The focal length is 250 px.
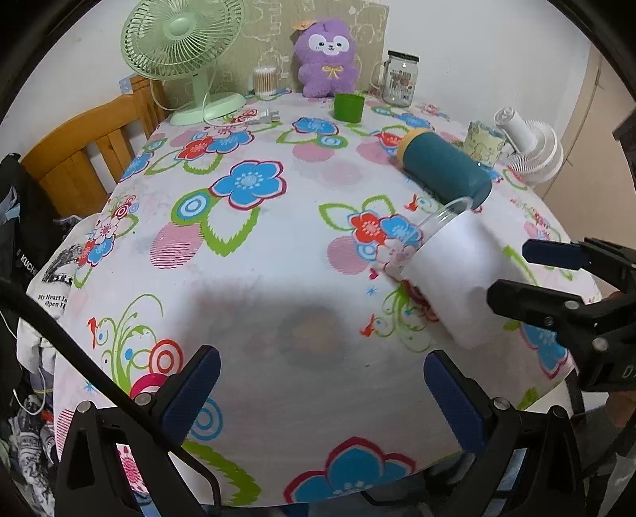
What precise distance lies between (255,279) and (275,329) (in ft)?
0.143

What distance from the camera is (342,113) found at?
36.2 centimetres

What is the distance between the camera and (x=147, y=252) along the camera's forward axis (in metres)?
0.193

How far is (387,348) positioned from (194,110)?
53.2 centimetres

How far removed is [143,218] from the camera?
0.724 feet

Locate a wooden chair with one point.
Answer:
(79, 158)

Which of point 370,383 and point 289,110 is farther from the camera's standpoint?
point 289,110

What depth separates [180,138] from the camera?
345 mm

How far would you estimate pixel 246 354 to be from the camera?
0.471ft

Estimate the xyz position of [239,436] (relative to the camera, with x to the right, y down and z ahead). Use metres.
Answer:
(-0.047, 0.103, 0.111)

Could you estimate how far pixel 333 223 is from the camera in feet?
0.712

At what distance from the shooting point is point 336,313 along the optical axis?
16.4cm

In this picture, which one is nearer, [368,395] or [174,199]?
[368,395]

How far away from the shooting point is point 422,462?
100 millimetres

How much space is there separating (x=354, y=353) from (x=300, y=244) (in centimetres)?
9.8

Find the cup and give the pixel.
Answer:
(454, 274)

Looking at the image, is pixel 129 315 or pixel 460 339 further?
pixel 129 315

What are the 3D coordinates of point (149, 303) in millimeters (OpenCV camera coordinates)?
(-135, 34, 161)

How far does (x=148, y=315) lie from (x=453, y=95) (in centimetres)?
92.3
